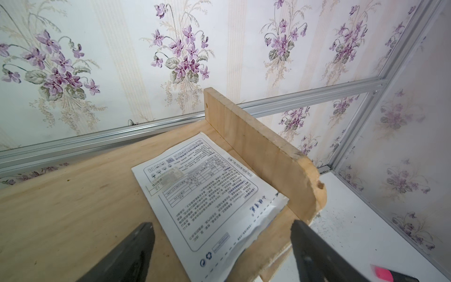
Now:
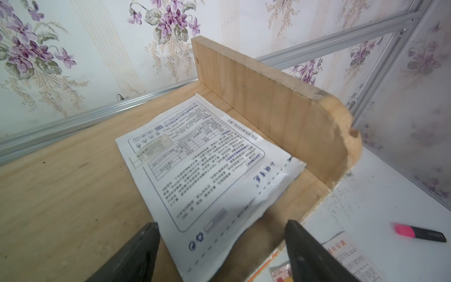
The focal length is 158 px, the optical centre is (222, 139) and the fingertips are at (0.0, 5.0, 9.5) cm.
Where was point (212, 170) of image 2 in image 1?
[217, 201]
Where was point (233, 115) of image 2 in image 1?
[232, 155]
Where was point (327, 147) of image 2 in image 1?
[302, 193]
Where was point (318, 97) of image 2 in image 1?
[297, 157]
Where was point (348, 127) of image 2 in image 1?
[316, 181]
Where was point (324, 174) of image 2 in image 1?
[300, 213]
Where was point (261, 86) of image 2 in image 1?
[257, 139]
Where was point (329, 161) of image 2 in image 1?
[304, 204]
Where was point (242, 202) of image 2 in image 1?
[241, 227]
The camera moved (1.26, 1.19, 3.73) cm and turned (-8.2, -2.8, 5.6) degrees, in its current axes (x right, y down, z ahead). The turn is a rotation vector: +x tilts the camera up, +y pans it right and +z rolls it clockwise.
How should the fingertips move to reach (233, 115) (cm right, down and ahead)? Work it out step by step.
Same point in image 1: (232, 155)
Lens distortion: small, but non-square pixels can throw off triangulation
Estimated depth ~ 17.0 cm
Right of the camera ~ 1.1 cm
Down from the camera ~ -2.4 cm
From the fingertips = (right, down, depth) - fingertips = (1.1, -2.4, 17.0) - (0.0, 5.0, 9.5) = (1.1, -7.4, 7.5) cm
Is that point where the fingertips would close? no
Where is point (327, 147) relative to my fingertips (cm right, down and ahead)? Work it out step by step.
Same point in image 1: (302, 193)
Lens distortion: small, but non-square pixels can throw off triangulation
Estimated depth ~ 10.0 cm
Right of the camera = (x - centre x) * depth / focal length = (327 - 222) * 10.0 / 158 = 6.6 cm
Down from the camera = (y - centre y) * depth / focal length = (147 - 139) * 10.0 / 158 = 0.5 cm
From the fingertips = (right, down, depth) - fingertips = (6.6, 0.5, 10.0) - (0.0, 5.0, 9.5) = (6.6, -4.5, 0.5) cm
Is that point where the fingertips would close? no
